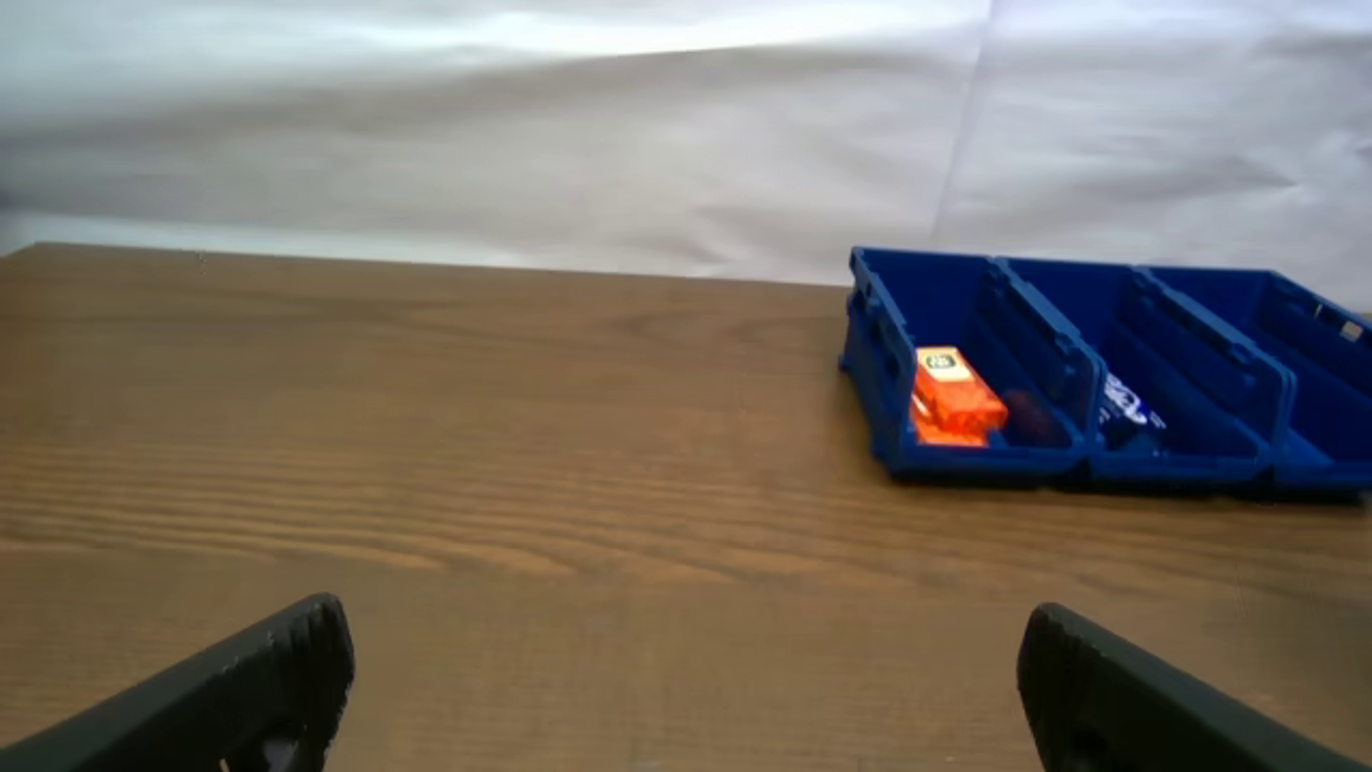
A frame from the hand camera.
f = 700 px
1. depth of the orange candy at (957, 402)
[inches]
~15.1 inches
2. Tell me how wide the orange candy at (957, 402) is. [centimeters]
~4.5 centimeters
